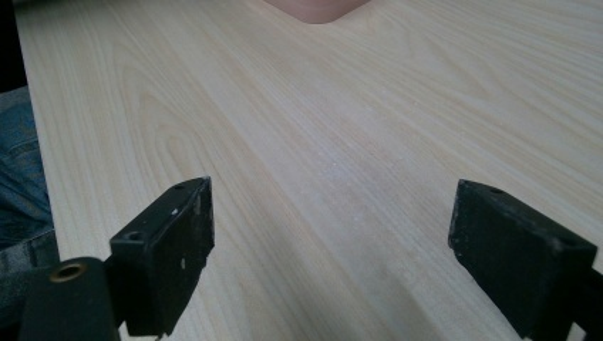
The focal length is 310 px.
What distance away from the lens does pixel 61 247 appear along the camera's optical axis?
15.2 cm

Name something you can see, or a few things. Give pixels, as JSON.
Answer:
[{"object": "dish", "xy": [317, 7]}]

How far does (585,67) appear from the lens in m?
0.190

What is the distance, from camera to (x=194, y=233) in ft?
0.267

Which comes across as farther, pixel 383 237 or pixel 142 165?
pixel 142 165

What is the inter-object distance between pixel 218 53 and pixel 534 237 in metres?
0.225

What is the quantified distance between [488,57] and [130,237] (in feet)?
0.755

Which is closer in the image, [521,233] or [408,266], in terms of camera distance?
[521,233]

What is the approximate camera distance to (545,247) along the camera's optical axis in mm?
65

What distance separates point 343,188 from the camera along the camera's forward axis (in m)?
0.158

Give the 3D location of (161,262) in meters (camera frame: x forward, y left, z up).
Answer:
(0.066, 0.030, -0.020)

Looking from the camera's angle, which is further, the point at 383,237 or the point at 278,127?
the point at 278,127

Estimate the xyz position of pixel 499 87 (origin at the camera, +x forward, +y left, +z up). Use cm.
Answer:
(18.7, -12.1, 5.1)

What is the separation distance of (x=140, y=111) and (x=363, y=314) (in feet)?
0.597

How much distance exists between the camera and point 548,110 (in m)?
0.174

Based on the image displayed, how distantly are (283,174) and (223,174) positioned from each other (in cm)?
3.3

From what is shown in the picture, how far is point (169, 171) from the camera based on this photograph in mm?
174

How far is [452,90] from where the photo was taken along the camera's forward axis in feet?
0.622
